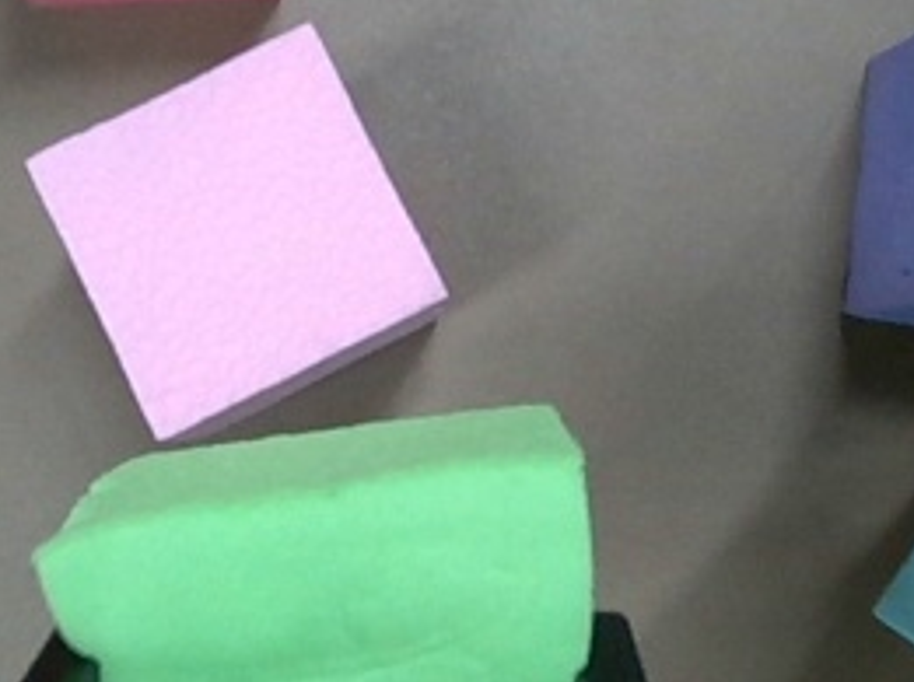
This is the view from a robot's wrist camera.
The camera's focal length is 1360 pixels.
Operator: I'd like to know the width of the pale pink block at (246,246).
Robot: 5.9cm.
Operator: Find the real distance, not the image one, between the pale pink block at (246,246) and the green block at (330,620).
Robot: 12.4cm.
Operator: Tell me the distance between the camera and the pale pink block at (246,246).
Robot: 25.4cm.
